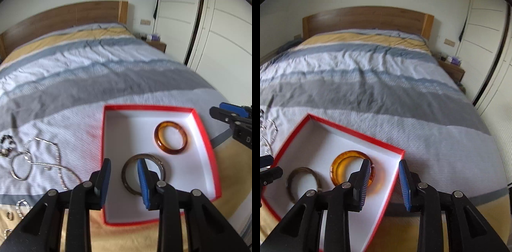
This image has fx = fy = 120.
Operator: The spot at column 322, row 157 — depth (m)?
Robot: 0.192 metres
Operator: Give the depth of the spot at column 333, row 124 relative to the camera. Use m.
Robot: 0.200 metres
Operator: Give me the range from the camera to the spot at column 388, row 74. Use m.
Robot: 0.425 metres
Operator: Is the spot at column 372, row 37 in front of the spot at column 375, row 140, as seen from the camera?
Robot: no
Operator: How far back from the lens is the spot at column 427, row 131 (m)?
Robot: 0.252 metres
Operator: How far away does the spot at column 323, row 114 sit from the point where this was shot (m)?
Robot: 0.255 metres
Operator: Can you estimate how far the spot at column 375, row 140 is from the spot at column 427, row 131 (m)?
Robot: 0.126 metres
